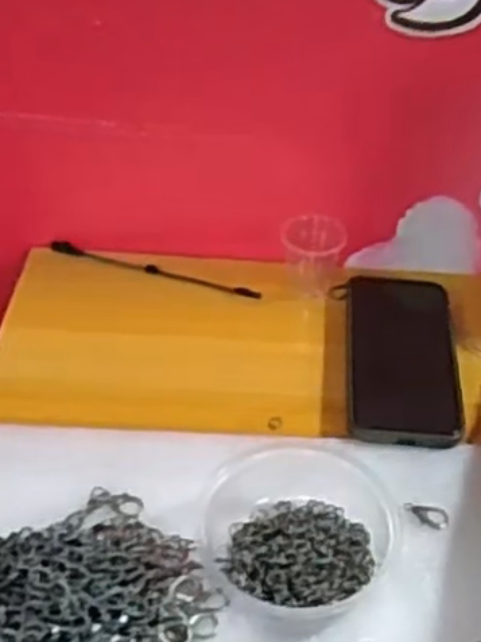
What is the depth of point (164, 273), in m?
0.749
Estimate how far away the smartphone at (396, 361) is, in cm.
67.8
